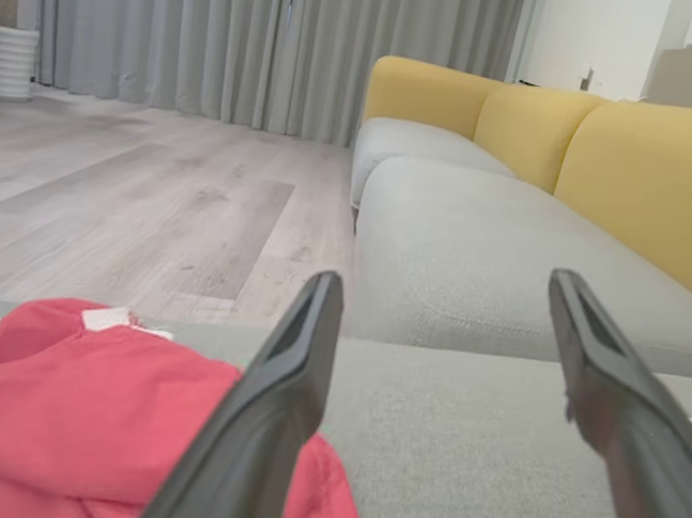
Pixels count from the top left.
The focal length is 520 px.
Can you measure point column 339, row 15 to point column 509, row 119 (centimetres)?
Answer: around 174.4 centimetres
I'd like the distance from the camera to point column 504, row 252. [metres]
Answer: around 0.781 metres
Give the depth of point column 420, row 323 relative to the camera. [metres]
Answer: around 0.633 metres
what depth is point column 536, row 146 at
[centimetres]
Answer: around 179.4 centimetres
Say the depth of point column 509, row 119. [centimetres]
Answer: around 217.2 centimetres
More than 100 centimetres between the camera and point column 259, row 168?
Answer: yes
